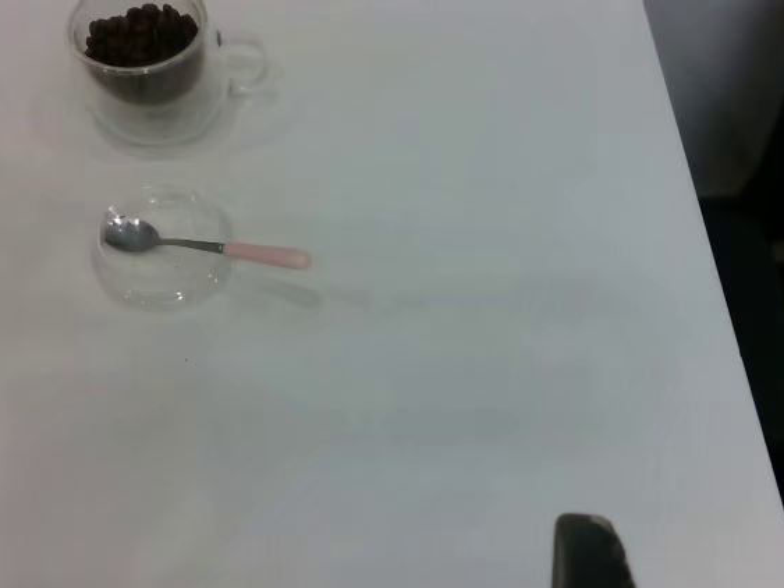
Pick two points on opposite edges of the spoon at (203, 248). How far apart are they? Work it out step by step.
Actual size ≈ 12.2 cm
Edges: (104, 226), (291, 268)
Size in pixels = √((291 − 104)² + (268 − 226)²) = 192 px
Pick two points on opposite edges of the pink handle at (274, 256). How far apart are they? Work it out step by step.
Actual size ≈ 5.7 cm
Edges: (224, 251), (310, 260)
Size in pixels = √((310 − 224)² + (260 − 251)²) = 86 px
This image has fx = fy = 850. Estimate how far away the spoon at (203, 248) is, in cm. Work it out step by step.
Distance = focal length × actual size ÷ size in pixels = 850 × 12.2 ÷ 192 = 54.0 cm
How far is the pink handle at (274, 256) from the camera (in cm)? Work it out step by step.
Distance = focal length × actual size ÷ size in pixels = 850 × 5.7 ÷ 86 = 56.3 cm
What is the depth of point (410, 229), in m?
0.550
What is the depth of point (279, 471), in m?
0.469
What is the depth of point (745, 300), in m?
0.793
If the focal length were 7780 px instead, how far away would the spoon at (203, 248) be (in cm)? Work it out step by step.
Distance = focal length × actual size ÷ size in pixels = 7780 × 12.2 ÷ 192 = 494.4 cm
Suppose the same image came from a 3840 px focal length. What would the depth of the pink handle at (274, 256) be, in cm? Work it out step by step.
Distance = focal length × actual size ÷ size in pixels = 3840 × 5.7 ÷ 86 = 254.5 cm
